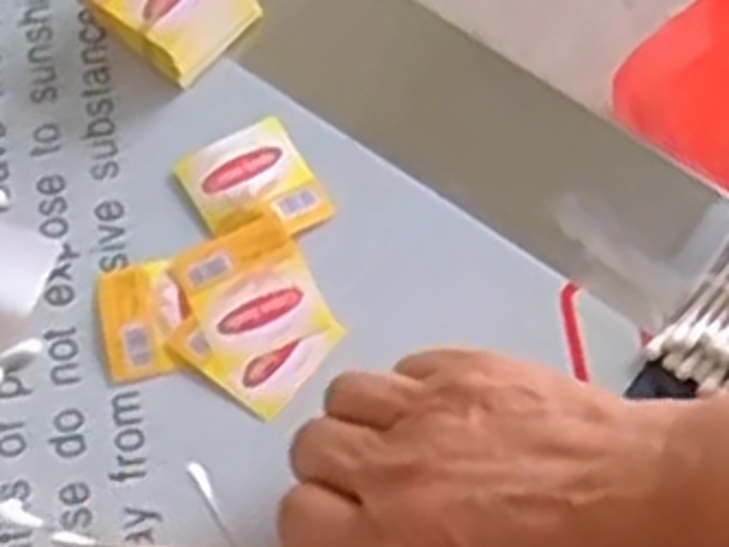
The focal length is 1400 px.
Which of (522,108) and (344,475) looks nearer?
(344,475)

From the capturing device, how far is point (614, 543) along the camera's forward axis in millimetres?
348

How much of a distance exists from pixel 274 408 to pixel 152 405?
0.039 meters

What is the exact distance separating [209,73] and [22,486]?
6.05 inches

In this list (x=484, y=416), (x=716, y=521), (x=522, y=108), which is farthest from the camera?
(x=522, y=108)

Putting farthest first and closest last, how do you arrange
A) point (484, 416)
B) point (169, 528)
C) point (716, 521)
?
point (169, 528) → point (484, 416) → point (716, 521)

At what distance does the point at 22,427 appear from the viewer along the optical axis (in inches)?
17.43

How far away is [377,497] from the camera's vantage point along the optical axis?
14.49 inches

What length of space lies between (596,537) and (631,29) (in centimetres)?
73.6

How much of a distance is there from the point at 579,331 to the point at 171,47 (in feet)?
0.541

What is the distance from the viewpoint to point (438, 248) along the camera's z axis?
463 mm

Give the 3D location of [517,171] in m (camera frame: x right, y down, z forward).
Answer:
(0.051, -0.034, 0.470)

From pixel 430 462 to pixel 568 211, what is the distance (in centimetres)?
12.9

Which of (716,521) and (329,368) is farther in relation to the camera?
(329,368)

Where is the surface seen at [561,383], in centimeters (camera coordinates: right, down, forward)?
(5.3, 3.0, 37.6)

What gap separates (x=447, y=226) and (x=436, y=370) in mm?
81

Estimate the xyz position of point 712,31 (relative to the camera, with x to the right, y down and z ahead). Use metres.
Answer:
(0.188, -0.131, 0.760)

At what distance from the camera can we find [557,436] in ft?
1.195

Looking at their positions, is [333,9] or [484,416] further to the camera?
[333,9]

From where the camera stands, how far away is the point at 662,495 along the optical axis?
345 millimetres

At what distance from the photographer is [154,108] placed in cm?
48.5

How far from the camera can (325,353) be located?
448mm

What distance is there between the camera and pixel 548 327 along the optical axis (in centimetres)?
44.9
